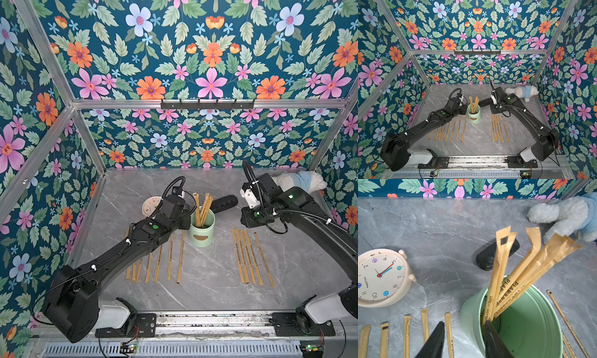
> How far in front of the end effector tip, along its axis, is the round clock @ <377, 276>? I need it in centimeters. A rough figure will do. Digits only.
13
> To grab the round clock @ <377, 276>, do I steer left or right?
left
